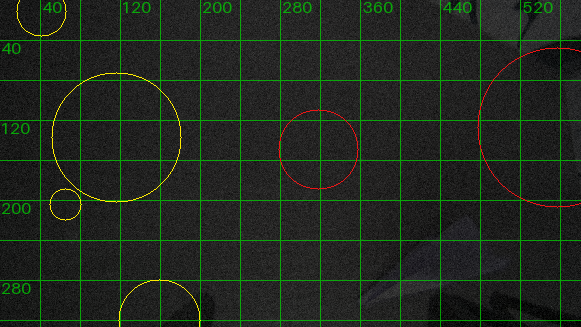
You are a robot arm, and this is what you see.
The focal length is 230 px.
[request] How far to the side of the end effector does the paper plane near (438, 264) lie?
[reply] Looks like 169 mm right.
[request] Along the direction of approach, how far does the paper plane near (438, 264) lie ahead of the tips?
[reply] Looks like 165 mm.
